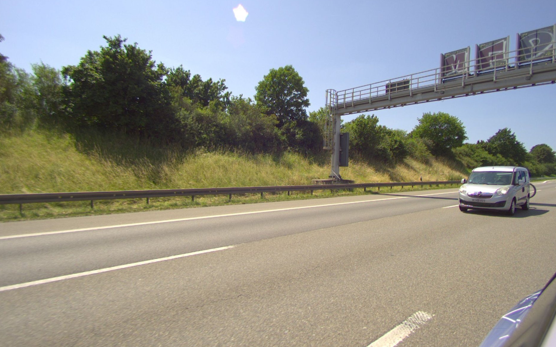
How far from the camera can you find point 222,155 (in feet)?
72.6

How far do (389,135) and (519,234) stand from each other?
34.8 meters

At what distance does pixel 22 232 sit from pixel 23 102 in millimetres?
16993

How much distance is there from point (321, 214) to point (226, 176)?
1044 cm

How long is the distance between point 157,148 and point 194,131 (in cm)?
356

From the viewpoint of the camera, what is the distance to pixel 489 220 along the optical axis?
946 cm

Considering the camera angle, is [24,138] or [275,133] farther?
[275,133]

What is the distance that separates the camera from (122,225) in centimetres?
811

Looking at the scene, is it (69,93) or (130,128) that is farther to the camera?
(130,128)

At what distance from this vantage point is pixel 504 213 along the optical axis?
37.0 feet

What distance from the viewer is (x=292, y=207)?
1252 cm

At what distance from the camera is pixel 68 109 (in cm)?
1803

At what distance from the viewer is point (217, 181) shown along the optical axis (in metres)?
18.2

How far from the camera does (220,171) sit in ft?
62.7

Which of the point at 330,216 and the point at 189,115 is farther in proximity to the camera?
the point at 189,115

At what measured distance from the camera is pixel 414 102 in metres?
20.0

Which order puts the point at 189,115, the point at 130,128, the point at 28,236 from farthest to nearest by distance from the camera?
the point at 189,115
the point at 130,128
the point at 28,236

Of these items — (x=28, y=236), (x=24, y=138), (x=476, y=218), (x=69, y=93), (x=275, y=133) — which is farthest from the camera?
(x=275, y=133)

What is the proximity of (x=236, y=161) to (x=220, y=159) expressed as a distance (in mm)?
1312

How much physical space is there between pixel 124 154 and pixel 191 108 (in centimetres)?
814

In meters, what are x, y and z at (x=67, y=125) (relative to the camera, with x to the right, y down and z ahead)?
(-13.20, -2.88, 18.30)

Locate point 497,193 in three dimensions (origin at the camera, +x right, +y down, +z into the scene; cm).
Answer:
(801, 71, 1087)

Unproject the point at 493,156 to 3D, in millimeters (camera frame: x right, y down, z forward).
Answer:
(46556, -3520, 64352)
